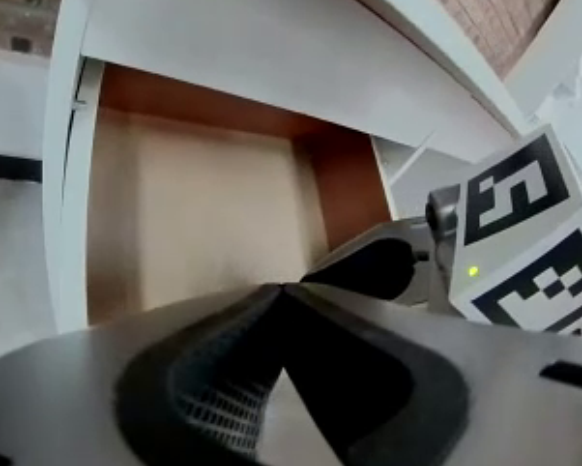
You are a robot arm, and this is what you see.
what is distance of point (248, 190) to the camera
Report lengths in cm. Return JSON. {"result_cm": 32.0}
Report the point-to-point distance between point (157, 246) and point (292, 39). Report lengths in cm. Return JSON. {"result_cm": 20.1}
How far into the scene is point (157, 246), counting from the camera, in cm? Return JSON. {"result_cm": 24.5}
